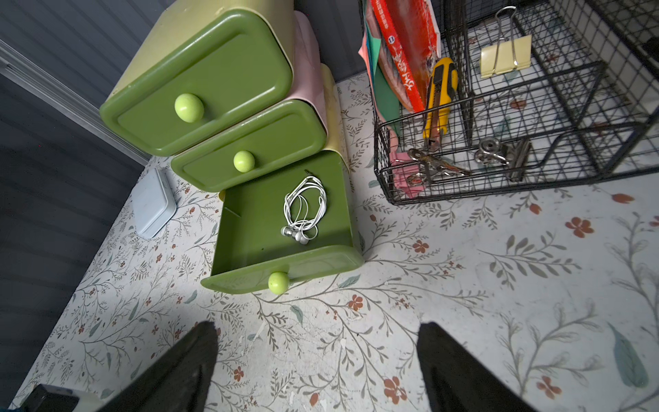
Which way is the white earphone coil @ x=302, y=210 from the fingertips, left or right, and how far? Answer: 27 mm left.
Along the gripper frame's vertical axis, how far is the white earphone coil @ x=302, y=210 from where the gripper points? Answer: 74 mm down.
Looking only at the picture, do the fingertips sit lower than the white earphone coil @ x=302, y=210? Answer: Yes.
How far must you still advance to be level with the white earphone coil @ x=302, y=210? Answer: Approximately 237 mm.
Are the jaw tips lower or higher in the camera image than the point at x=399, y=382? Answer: Higher.
